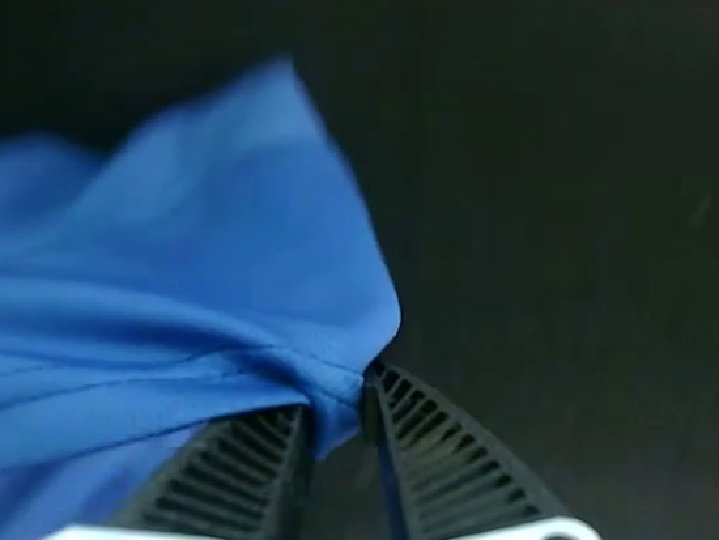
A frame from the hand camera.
What depth would a depth sensor at the camera report for pixel (669, 34)? Roughly is fine. Don't use digits. Answer: Twelve inches
What depth would a depth sensor at the camera report for pixel (577, 255)? Roughly is fine. Don't use digits. Answer: Eleven inches
Pixel (271, 416) vs pixel (601, 386), which is nearer the lens? Answer: Pixel (271, 416)
How do pixel (599, 25) and pixel (466, 354) compare, which is closer to the camera? Answer: Pixel (466, 354)
Does the gap between the lens and pixel (677, 15) exceed 19 inches? Answer: No
